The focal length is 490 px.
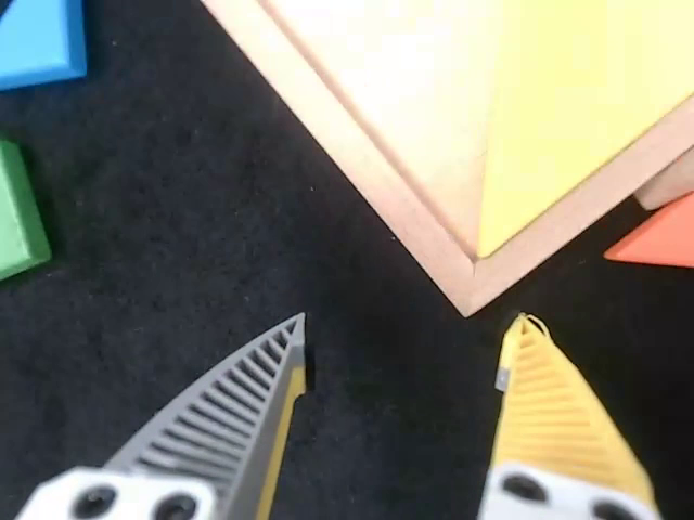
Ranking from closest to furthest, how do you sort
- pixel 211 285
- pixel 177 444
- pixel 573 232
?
pixel 177 444
pixel 573 232
pixel 211 285

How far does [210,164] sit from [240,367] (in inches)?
2.47

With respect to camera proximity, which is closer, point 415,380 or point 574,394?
point 574,394

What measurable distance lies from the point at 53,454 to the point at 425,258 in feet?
0.428

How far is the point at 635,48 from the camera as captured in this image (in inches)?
4.60

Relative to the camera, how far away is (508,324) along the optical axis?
13.3 cm

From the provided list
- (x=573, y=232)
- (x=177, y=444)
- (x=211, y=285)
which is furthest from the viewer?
(x=211, y=285)

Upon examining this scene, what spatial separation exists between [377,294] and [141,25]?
101 mm

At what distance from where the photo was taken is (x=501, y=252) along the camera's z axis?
126 mm

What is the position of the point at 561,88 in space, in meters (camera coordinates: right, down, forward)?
(0.054, -0.040, 0.120)

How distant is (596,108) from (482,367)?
71 mm

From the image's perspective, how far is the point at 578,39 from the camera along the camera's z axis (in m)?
0.119

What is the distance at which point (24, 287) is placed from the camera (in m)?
0.152

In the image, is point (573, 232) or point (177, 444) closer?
point (177, 444)

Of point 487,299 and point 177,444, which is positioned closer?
point 177,444

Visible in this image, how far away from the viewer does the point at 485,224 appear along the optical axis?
0.409 ft

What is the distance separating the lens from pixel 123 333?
5.87 inches

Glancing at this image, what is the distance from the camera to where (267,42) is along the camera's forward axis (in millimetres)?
128

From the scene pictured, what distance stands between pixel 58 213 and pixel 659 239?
16.0 cm

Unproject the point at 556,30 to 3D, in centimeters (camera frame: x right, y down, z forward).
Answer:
(5.3, -5.4, 12.0)

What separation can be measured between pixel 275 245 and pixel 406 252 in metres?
0.037

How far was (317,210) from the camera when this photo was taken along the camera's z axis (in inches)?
5.46

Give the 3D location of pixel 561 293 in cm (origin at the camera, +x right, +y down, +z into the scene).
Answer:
(5.9, 1.0, 13.0)
